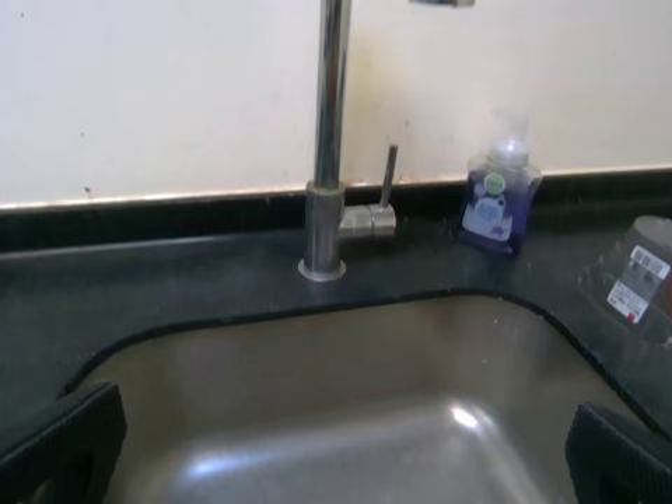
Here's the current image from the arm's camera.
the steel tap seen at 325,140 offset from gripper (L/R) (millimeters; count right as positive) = -24
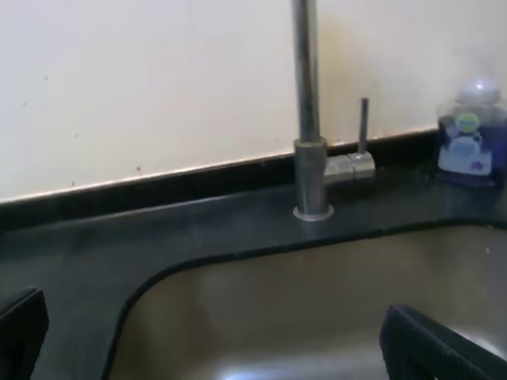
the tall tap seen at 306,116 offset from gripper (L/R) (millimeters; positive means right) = 97
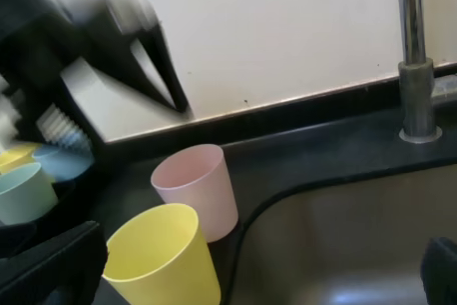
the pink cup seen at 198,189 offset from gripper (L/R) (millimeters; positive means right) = -65
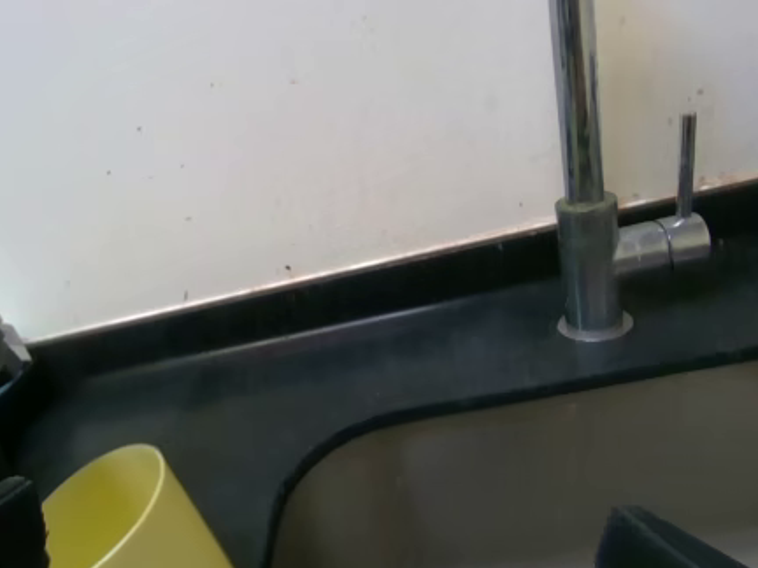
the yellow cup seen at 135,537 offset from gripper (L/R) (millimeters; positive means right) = -70
